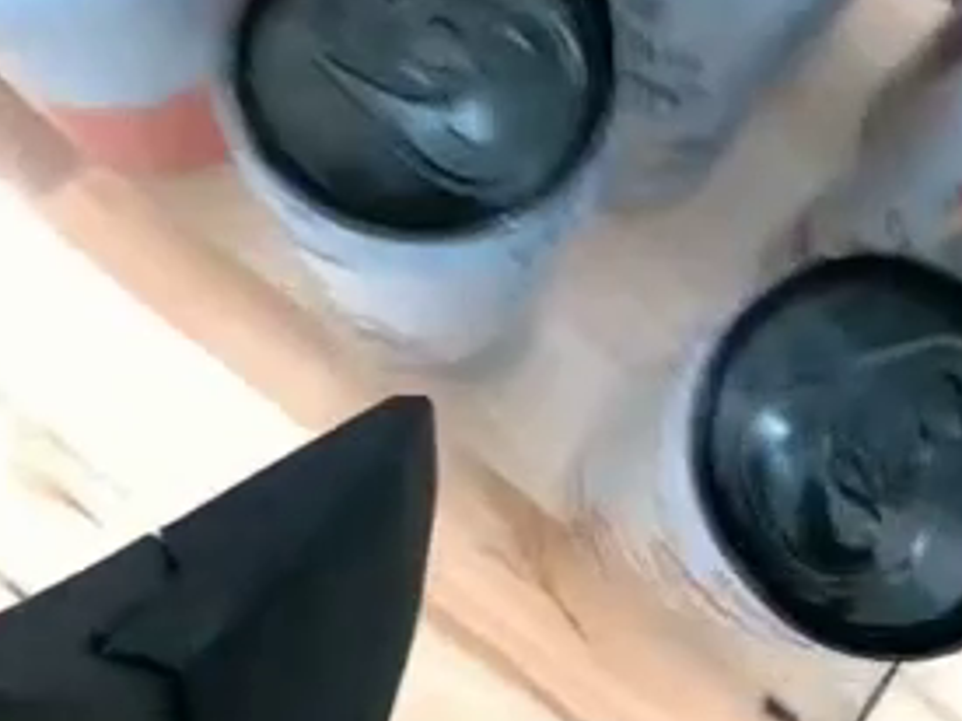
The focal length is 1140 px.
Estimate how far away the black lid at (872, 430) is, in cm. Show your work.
Physical span ≈ 5.2 cm
Opposite edges: (836, 647), (902, 261)
Apparent span = √((902 − 836)² + (647 − 261)²) = 392 px
Distance from the camera = focal length × physical span ÷ apparent span = 1140 × 5.2 ÷ 392 = 15.1 cm
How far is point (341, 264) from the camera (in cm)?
16.2
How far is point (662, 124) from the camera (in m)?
0.247
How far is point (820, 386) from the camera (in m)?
0.154
